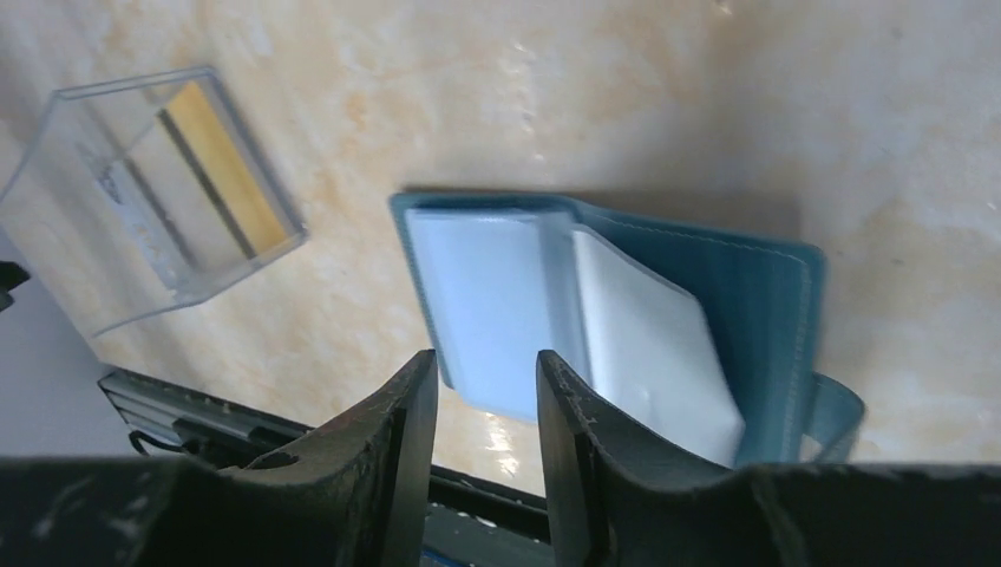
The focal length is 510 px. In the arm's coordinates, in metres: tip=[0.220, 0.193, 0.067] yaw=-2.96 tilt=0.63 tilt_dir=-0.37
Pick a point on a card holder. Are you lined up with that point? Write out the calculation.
Card holder: at (752, 277)
Going straight down, the gripper lands at: (552, 291)
Gap right in the picture: about 0.060 m
Gap up in the picture: about 0.021 m
Picture right, in the arm's axes = (cos(yaw), sin(yaw)) = (cos(-2.96), sin(-2.96)) = (-0.984, -0.181)
Picture up, in the arm's axes = (-sin(yaw), cos(yaw)) = (0.181, -0.984)
Move = gap right * picture right + gap up * picture up = 0.060 * (-0.984, -0.181) + 0.021 * (0.181, -0.984) = (-0.055, -0.032) m
Target = tip + move = (0.220, 0.193) + (-0.055, -0.032) = (0.165, 0.161) m
Length of the move = sqrt((-0.055)^2 + (-0.032)^2) = 0.064 m
Lined up (within 0.02 m)? 0.064 >= 0.02, so no
